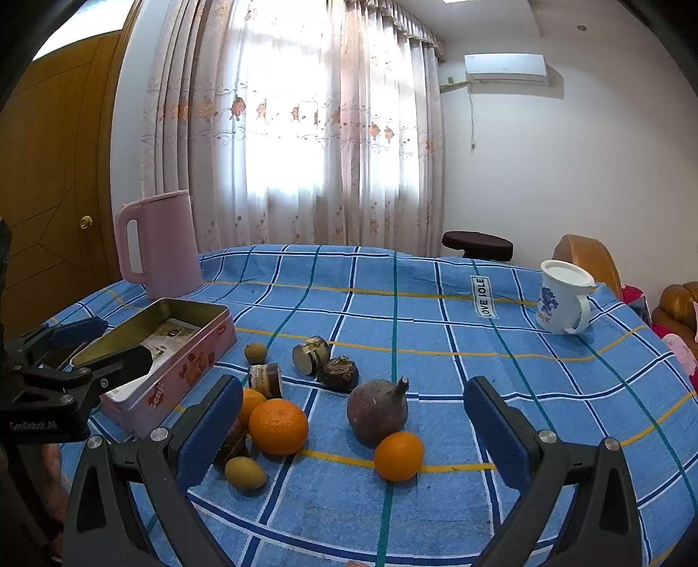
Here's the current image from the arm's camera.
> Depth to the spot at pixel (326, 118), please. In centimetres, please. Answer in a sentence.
The z-distance from the camera to the spot at pixel (326, 118) is 127.9 cm.
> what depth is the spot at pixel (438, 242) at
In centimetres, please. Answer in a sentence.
Measured from the camera, the spot at pixel (438, 242) is 247.0 cm away.
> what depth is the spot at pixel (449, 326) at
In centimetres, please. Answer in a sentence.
The distance from the camera to the spot at pixel (449, 326) is 37.0 cm.
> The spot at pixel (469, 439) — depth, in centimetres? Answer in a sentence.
In camera coordinates, the spot at pixel (469, 439) has a depth of 18.9 cm.
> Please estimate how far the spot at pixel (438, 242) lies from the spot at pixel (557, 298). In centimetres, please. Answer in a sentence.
The distance separating the spot at pixel (438, 242) and the spot at pixel (557, 298) is roughly 228.7 cm.
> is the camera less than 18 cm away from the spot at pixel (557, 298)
no
